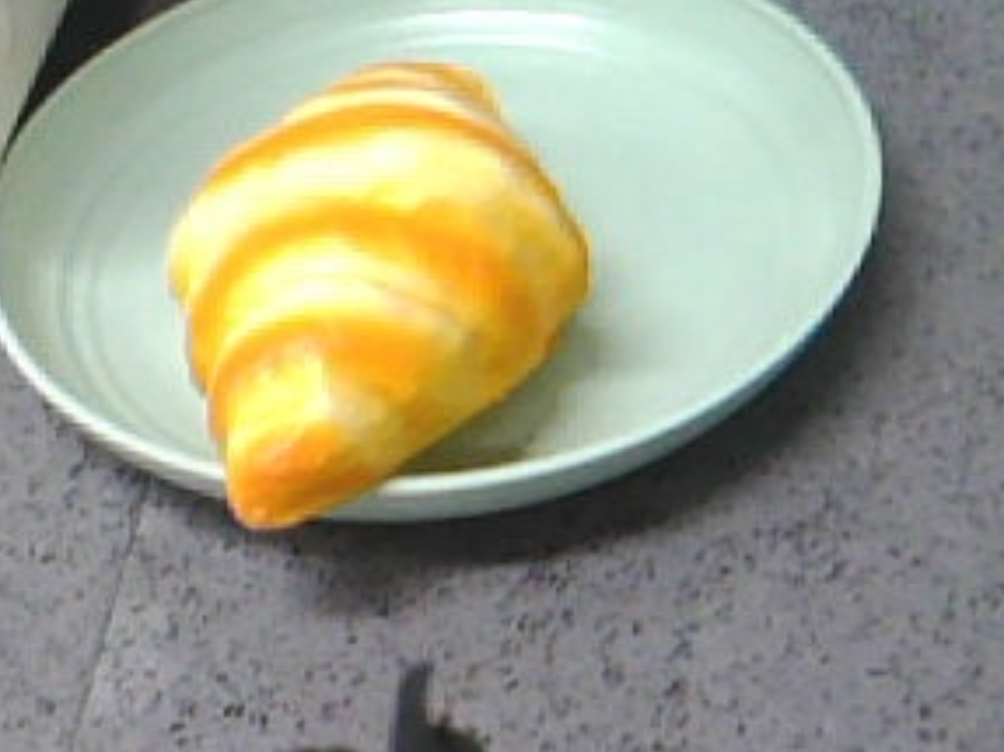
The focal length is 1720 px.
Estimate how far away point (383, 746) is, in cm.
30.4
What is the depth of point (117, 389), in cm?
37.2
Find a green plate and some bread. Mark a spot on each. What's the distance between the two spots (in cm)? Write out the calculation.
Green plate: at (704, 134), depth ≈ 40.5 cm
Bread: at (379, 271), depth ≈ 30.8 cm
Gap in the image plane ≈ 8.8 cm
Depth gap = 40.5 - 30.8 = 9.7 cm
Straight-line distance = sqrt(gap in the image plane^2 + depth gap^2) = sqrt(8.8^2 + 9.7^2) = 13.1 cm
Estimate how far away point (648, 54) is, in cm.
42.5
